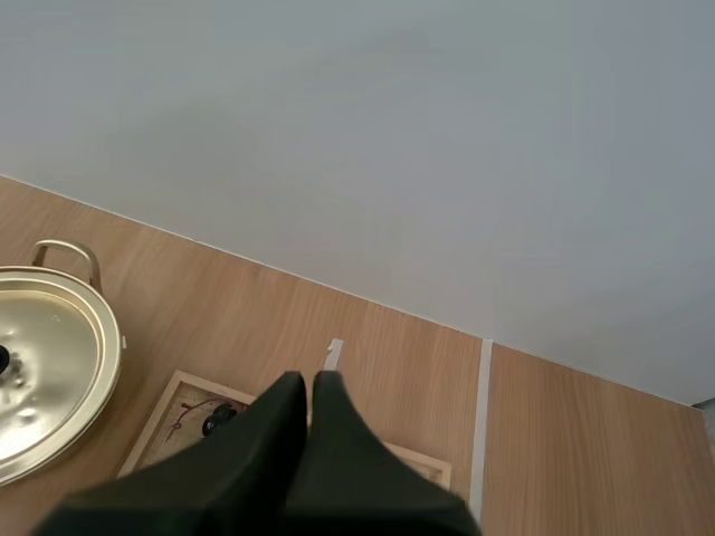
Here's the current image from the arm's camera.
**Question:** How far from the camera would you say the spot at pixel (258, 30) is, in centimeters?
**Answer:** 27.3 cm

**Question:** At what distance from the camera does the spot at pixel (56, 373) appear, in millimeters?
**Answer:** 317 mm

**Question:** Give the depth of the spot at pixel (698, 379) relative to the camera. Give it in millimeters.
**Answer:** 458 mm

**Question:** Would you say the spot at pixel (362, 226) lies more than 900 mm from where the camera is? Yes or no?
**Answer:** no

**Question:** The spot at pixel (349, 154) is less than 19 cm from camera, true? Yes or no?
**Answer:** no

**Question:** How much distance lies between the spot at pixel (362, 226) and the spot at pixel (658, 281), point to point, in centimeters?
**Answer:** 25.6 cm

